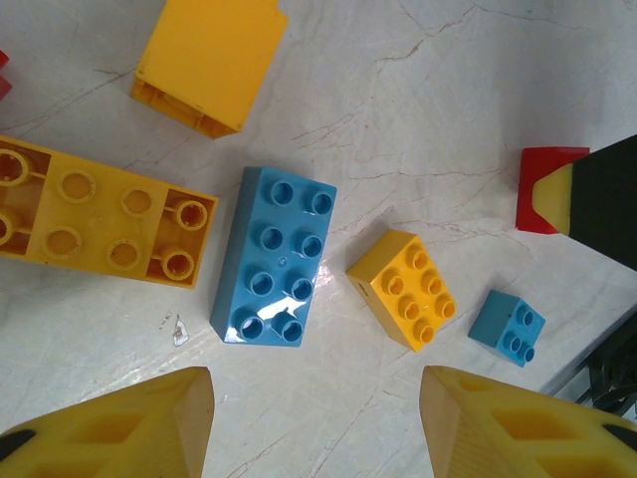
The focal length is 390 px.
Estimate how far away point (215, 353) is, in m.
0.16
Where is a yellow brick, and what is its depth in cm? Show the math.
Pixel: (396, 278)
Edges: (374, 244), (435, 331)
Apparent size = √((435 − 374)² + (331 − 244)²) = 106 px
True size ≈ 4.9 cm
Distance = focal length × true size / apparent size = 390 × 4.9 / 106 = 18.0 cm
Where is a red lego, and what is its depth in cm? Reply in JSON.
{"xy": [540, 161], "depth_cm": 21.8}
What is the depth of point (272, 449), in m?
0.18
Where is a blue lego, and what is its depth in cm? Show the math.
Pixel: (284, 208)
Edges: (252, 344), (292, 174)
Apparent size = √((292 − 252)² + (344 − 174)²) = 175 px
True size ≈ 6.1 cm
Distance = focal length × true size / apparent size = 390 × 6.1 / 175 = 13.6 cm
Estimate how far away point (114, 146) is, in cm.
12.8
